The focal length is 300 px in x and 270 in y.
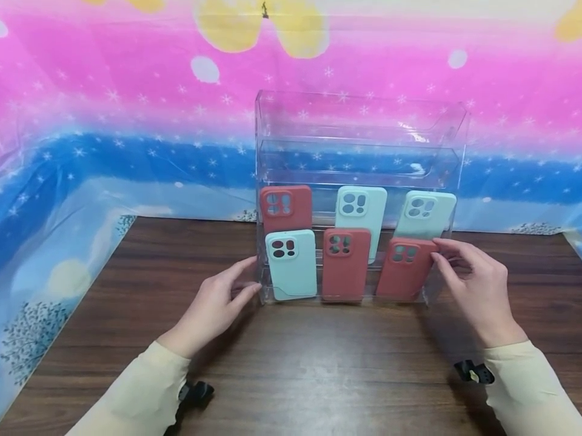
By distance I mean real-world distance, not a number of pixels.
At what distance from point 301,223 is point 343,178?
169 mm

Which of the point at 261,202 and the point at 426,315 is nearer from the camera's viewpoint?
the point at 261,202

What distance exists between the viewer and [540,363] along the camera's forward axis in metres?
0.324

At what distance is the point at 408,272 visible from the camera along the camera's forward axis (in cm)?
47.2

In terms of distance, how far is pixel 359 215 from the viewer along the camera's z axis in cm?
46.7

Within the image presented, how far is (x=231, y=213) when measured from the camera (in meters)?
0.679

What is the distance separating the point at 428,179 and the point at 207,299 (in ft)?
1.510

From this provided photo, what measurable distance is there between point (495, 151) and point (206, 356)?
2.076 feet

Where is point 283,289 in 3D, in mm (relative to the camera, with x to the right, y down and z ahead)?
(-12, 137, 527)

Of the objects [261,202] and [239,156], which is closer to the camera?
[261,202]

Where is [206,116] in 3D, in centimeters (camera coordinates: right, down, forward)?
(-13.3, -18.0, 50.9)

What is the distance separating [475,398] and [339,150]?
0.494 m

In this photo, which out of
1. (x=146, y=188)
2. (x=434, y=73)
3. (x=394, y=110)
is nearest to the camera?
(x=434, y=73)

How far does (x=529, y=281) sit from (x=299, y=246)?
49.0cm

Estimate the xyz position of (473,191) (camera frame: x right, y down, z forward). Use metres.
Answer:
(0.376, -0.061, 0.588)

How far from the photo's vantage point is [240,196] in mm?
639

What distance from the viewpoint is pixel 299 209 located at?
1.511ft

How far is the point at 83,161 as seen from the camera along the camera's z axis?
1.978 ft

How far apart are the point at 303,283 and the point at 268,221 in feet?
0.467

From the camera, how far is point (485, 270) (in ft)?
1.188

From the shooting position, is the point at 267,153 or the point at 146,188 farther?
the point at 146,188

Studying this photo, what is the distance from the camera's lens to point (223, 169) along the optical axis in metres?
0.588

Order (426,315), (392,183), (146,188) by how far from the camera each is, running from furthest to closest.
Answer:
(146,188) → (392,183) → (426,315)
